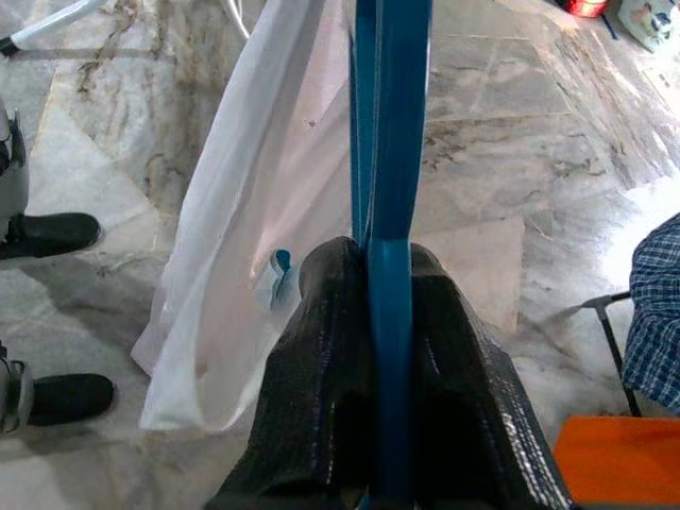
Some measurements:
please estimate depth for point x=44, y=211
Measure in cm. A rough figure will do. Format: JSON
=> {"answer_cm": 70}
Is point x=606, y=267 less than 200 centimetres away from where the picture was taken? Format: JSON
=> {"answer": true}
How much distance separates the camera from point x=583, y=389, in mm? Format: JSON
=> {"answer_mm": 966}
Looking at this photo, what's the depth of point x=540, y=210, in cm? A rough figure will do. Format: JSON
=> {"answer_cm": 113}
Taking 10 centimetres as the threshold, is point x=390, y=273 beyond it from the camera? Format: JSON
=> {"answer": false}
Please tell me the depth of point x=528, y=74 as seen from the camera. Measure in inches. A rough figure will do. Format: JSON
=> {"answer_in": 53}
